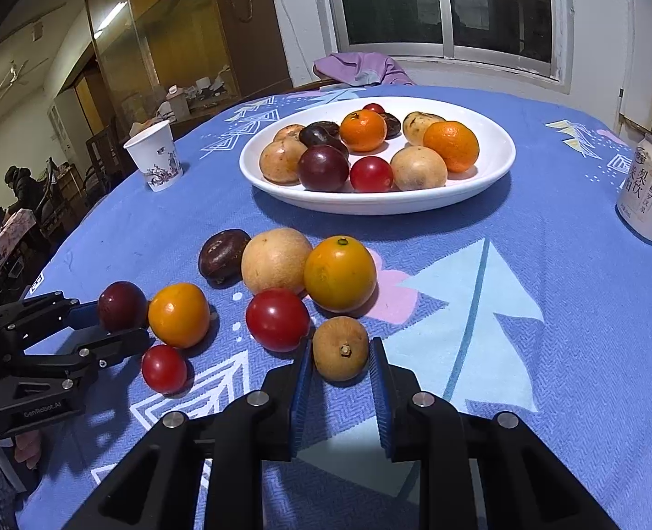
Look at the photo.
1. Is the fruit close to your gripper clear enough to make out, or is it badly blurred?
The fruit near the gripper is clear enough to make out.
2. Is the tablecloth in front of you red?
No, it's blue.
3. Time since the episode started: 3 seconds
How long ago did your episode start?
The episode started 3 seconds ago.
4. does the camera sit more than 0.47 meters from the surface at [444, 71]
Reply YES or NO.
YES.
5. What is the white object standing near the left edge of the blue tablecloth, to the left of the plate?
A paper cup
